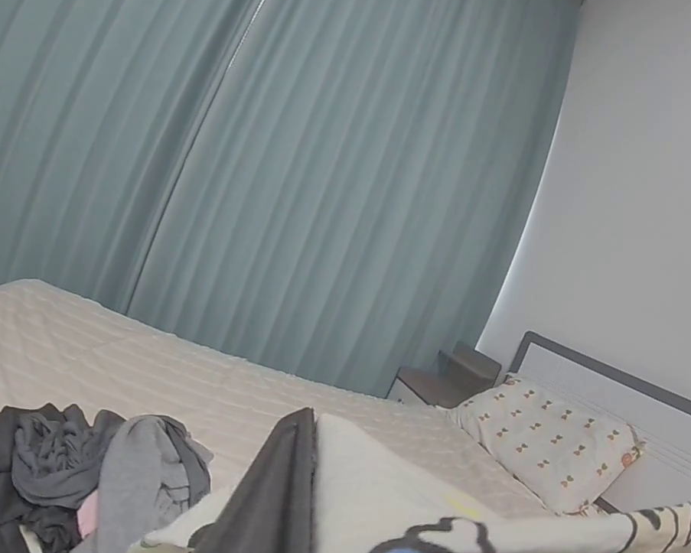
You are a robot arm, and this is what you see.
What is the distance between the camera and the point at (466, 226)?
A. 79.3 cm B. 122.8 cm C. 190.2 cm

C

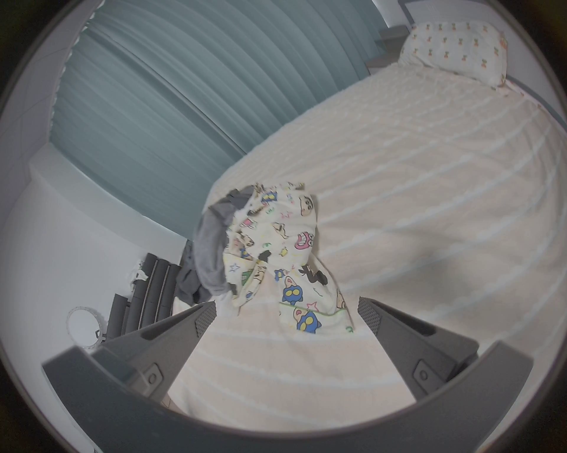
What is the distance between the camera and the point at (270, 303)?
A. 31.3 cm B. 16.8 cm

A

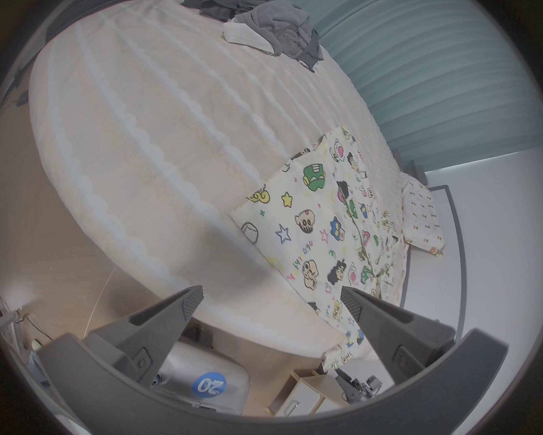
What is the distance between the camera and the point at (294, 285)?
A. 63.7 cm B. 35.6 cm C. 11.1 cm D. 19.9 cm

D

